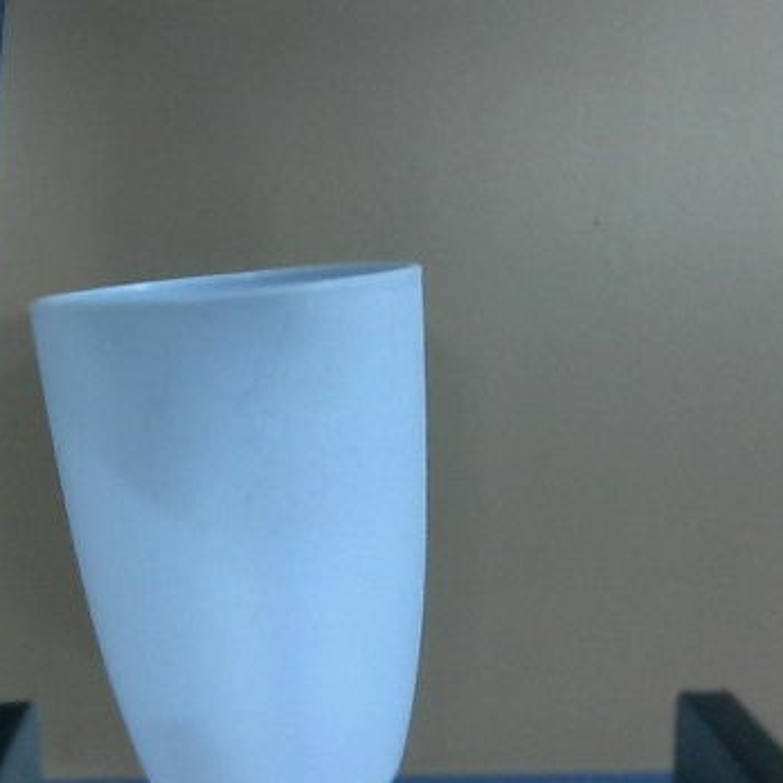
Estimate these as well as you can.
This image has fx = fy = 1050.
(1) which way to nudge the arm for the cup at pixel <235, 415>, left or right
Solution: left
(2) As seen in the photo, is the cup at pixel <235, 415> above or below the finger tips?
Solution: above
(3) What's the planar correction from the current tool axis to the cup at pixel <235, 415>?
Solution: 1.9cm to the left, 4.3cm up
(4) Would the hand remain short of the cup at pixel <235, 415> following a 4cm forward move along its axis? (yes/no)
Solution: no
